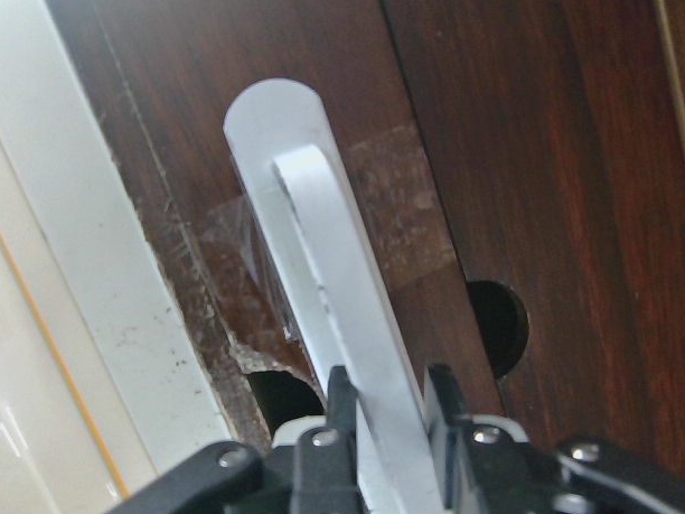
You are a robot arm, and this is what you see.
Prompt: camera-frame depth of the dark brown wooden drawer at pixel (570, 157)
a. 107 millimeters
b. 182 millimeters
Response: b

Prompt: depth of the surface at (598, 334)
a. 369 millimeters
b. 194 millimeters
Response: b

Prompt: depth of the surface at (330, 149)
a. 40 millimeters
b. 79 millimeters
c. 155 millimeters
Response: c

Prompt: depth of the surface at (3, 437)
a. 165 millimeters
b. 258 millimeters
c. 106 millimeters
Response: a

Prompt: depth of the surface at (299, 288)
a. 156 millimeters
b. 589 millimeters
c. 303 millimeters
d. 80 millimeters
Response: a

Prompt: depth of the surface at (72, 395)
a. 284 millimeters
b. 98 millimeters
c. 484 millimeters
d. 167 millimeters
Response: d

